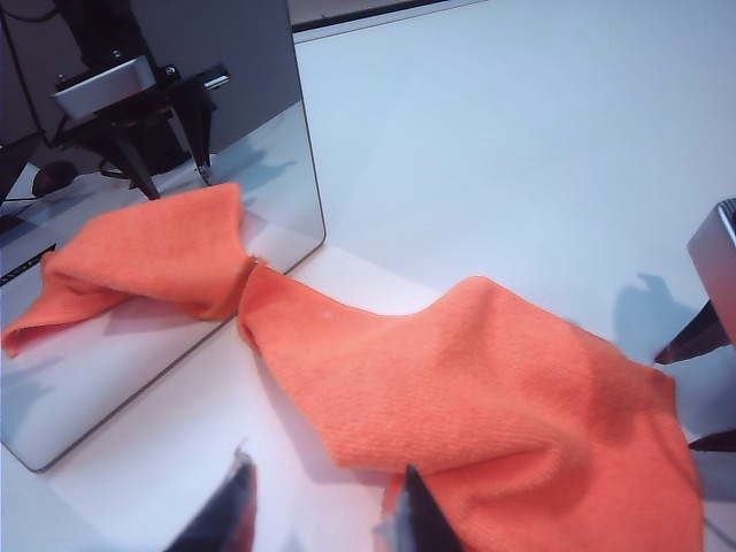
Q1. Can you tell if the spot at pixel (x=712, y=92) is closer to the camera than the spot at pixel (x=209, y=477)?
A1. no

Q2. I'd like the distance from the camera to the spot at pixel (x=319, y=415). In cm, please.
A2. 21.8 cm

Q3. How far from the camera would you say the spot at pixel (x=240, y=78) is? In cm, please.
A3. 23.0 cm

